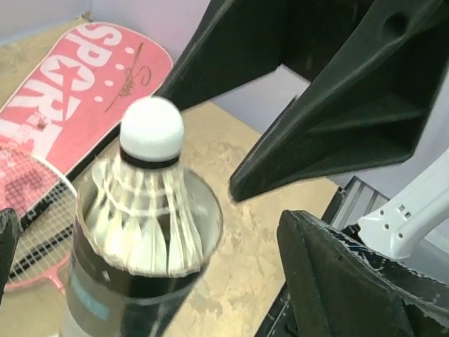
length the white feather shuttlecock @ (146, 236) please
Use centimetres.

6.4 cm

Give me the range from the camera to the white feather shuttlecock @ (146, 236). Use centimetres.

16.9 cm

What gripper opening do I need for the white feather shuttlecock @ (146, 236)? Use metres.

0.036 m

